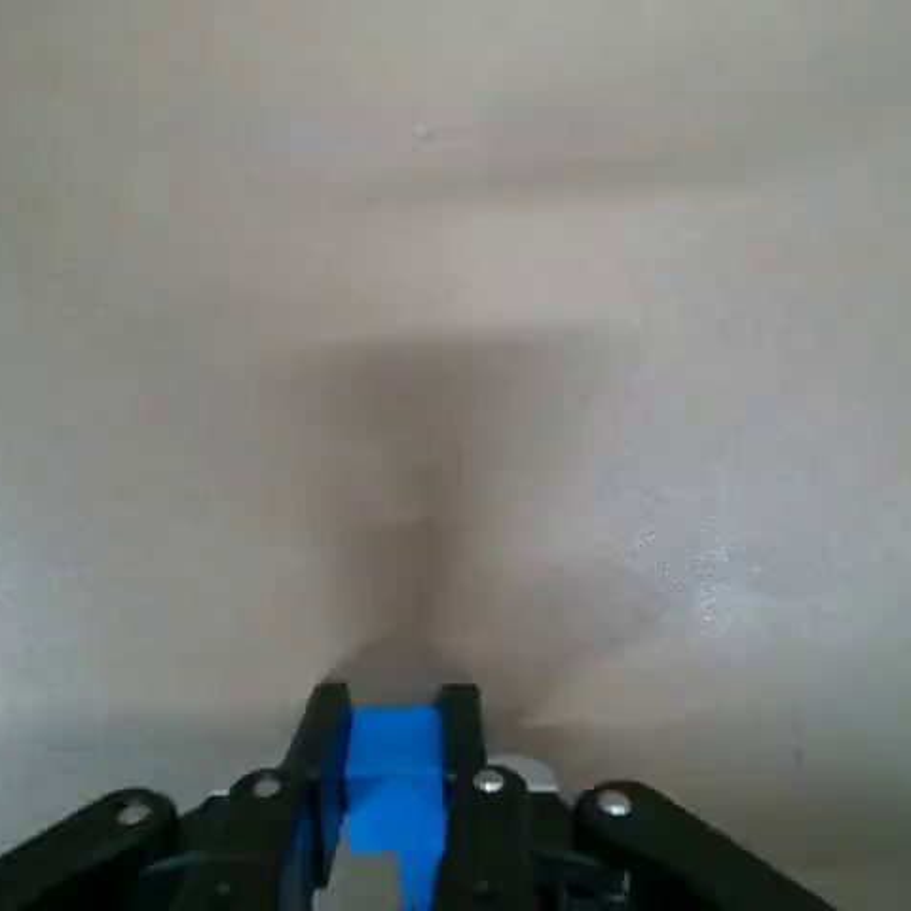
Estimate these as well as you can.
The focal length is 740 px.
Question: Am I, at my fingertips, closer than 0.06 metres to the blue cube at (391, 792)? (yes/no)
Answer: yes

